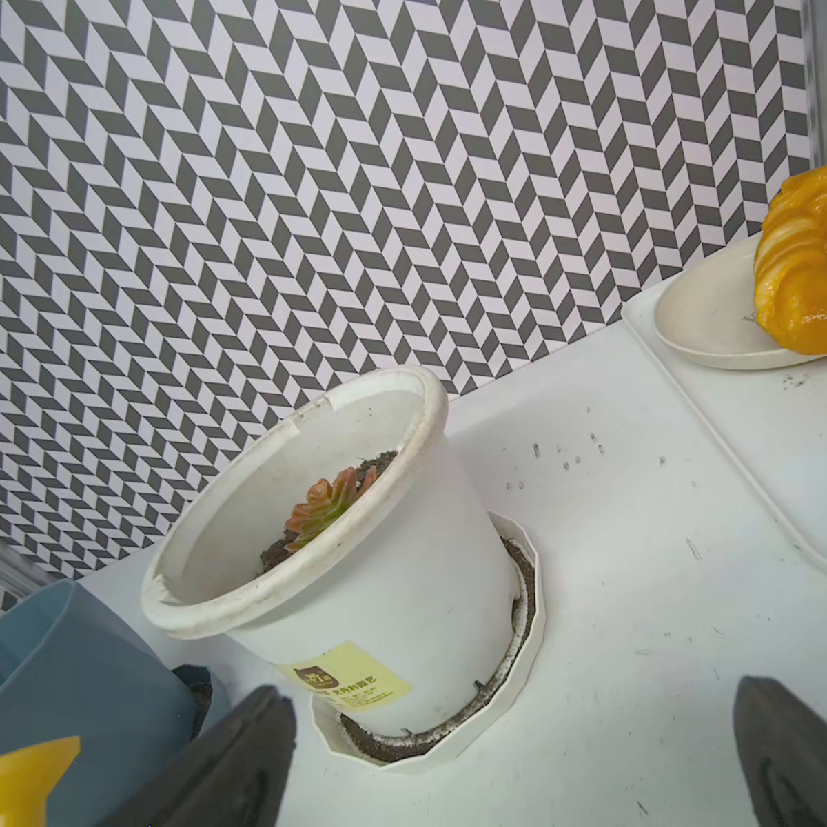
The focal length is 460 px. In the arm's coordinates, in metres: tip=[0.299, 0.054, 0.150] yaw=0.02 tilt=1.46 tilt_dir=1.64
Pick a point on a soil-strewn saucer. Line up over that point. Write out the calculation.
Soil-strewn saucer: at (530, 587)
Spot straight below the gripper: below the picture
Offset right in the picture ≈ -0.035 m
Offset up in the picture ≈ 0.144 m
Picture right, in the arm's axes = (cos(yaw), sin(yaw)) = (cos(0.02), sin(0.02)) = (1.000, 0.020)
Picture up, in the arm's axes = (-sin(yaw), cos(yaw)) = (-0.020, 1.000)
Move = offset right · picture right + offset up · picture up = -0.035 · (1.000, 0.020) + 0.144 · (-0.020, 1.000) = (-0.038, 0.143) m
New position = tip + move = (0.299, 0.054) + (-0.038, 0.143) = (0.261, 0.197) m
Length of the move = √((-0.038)² + 0.143²) = 0.148 m
Lined up to begin with (within 0.02 m)? 0.148 ≥ 0.02, so no
